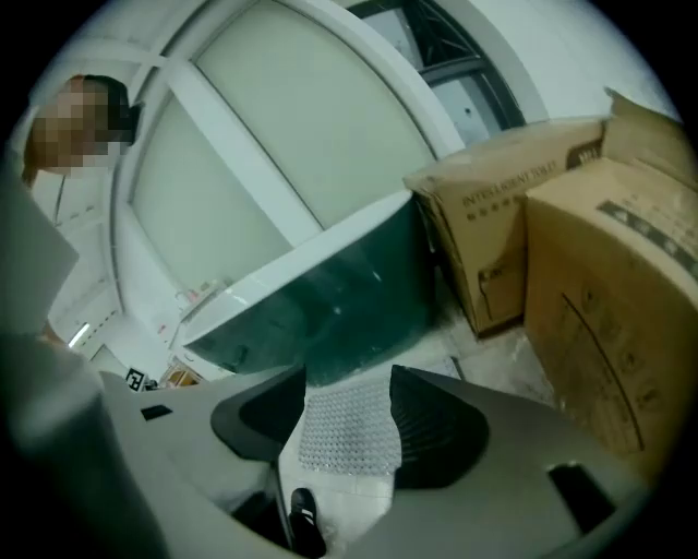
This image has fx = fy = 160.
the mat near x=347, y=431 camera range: 46 centimetres
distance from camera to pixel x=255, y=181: 84 centimetres
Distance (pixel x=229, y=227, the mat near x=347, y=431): 151 centimetres
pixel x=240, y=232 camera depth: 114 centimetres
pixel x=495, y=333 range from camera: 43 centimetres
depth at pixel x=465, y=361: 44 centimetres
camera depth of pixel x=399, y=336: 55 centimetres
